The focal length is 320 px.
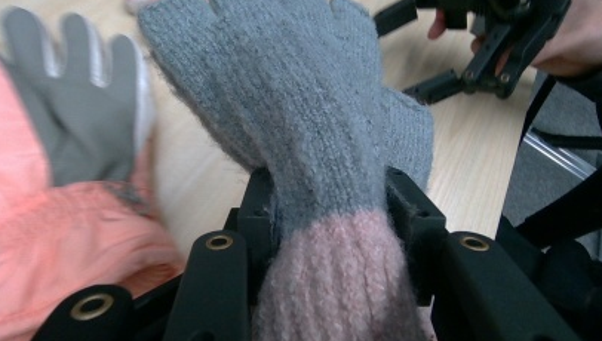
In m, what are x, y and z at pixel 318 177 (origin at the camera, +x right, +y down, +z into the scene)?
(0.004, 0.002, 0.079)

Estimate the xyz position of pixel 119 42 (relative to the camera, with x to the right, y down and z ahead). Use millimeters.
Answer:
(-132, -93, 231)

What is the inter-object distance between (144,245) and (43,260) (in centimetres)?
4.4

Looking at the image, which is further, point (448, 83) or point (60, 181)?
point (448, 83)

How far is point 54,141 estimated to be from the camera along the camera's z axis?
0.177 m

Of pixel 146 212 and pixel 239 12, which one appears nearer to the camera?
pixel 239 12

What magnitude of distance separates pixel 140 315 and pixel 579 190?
22.36 inches

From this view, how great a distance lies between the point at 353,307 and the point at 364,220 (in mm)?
20

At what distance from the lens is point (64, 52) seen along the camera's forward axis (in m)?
0.217

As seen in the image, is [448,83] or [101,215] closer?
[101,215]

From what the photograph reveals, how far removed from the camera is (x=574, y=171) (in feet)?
4.835

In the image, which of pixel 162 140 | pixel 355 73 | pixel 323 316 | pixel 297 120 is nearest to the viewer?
pixel 323 316

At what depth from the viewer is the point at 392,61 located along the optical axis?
330 mm

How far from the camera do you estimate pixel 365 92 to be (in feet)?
0.334

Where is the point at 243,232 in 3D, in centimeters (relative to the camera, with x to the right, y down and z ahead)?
(-1.4, 1.5, 7.7)

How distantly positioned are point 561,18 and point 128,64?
0.966ft

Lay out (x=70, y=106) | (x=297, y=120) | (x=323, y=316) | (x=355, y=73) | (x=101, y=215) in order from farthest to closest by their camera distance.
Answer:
(x=70, y=106) → (x=101, y=215) → (x=355, y=73) → (x=297, y=120) → (x=323, y=316)

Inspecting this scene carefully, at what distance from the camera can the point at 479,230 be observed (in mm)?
270

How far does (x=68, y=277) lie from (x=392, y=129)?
6.09 inches

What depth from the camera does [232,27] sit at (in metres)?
0.095

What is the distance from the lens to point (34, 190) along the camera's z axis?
163mm

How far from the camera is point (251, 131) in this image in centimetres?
8.9

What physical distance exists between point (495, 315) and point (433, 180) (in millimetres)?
244
